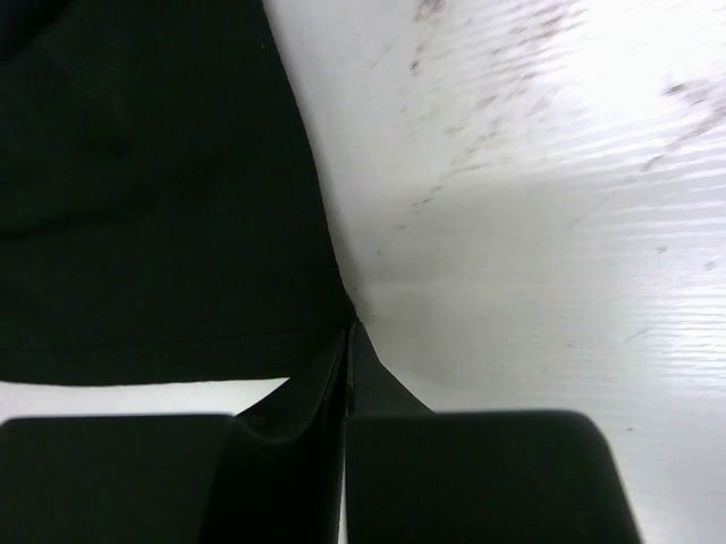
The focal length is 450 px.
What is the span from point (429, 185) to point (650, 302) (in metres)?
0.073

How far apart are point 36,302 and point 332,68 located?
0.654 feet

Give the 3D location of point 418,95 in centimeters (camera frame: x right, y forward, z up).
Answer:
(1.6, 13.5, 5.5)

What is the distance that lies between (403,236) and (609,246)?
0.062 m

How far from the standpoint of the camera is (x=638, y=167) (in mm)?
119

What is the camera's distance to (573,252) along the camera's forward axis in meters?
0.131

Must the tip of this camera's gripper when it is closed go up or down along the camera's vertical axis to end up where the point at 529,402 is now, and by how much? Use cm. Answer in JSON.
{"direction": "down", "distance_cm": 2.3}

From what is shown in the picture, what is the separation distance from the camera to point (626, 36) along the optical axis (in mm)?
111

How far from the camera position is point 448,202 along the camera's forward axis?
0.461 ft

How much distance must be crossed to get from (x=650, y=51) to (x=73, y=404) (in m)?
0.309

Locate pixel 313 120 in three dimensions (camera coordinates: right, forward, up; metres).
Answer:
(-0.017, 0.150, 0.052)

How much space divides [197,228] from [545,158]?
131mm

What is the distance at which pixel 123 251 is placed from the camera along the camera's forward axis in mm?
200

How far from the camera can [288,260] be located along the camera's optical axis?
169 millimetres

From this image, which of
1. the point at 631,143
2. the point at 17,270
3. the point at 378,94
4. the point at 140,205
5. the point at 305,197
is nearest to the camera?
the point at 631,143

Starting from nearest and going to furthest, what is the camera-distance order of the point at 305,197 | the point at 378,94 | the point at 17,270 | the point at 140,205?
1. the point at 378,94
2. the point at 305,197
3. the point at 140,205
4. the point at 17,270

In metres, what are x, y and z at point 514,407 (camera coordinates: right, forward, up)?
(0.051, 0.152, -0.045)

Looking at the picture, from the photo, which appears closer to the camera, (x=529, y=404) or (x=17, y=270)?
(x=529, y=404)

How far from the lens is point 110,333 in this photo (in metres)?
0.218

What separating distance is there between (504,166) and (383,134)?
0.127ft

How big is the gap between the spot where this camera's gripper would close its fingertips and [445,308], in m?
0.033

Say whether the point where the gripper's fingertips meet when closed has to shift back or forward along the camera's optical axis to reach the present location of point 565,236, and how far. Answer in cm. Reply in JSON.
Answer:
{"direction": "back", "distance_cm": 1.9}

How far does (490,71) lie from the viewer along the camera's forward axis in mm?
125

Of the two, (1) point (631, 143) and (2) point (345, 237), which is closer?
(1) point (631, 143)

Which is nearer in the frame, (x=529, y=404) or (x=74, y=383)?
(x=529, y=404)

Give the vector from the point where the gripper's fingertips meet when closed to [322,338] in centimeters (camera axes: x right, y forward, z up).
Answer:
(-1.1, 2.4, -0.5)

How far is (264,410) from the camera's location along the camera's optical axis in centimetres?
8.0
